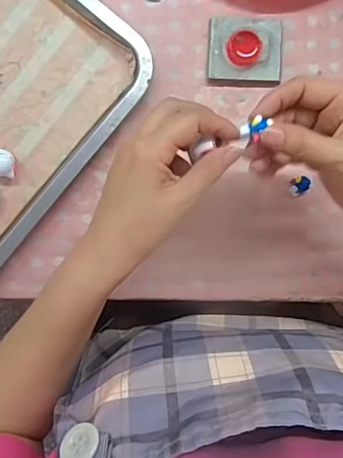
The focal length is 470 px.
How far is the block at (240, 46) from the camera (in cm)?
40.2
